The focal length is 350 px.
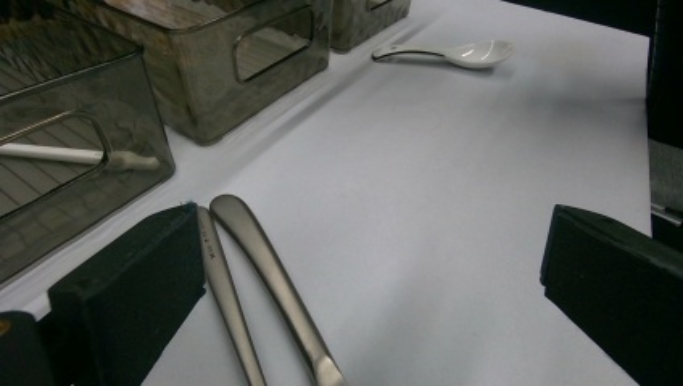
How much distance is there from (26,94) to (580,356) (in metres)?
0.257

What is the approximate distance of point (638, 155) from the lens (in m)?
0.269

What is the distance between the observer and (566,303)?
7.4 centimetres

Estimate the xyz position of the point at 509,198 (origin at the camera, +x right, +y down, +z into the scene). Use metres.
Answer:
(0.108, 0.003, 0.225)

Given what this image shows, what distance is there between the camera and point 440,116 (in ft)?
0.918

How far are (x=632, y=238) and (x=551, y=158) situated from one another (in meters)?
0.222

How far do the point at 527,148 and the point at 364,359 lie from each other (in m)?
0.201

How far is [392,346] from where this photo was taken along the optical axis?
15.5 centimetres

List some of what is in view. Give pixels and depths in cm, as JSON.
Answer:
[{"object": "bin wall", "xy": [137, 119], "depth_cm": 17.4}, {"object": "white ceramic spoon", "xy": [463, 53], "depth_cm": 33.7}]

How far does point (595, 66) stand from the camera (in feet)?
1.203

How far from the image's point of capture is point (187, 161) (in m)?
0.221

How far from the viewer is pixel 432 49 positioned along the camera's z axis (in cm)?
34.0

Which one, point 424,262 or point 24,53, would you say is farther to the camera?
point 24,53

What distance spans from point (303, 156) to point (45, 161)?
6.02 inches

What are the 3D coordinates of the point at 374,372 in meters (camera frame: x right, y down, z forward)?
(0.014, 0.076, 0.147)

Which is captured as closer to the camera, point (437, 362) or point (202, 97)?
point (437, 362)

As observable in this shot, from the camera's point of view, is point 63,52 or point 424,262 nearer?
point 424,262

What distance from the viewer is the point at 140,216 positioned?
19.0 cm
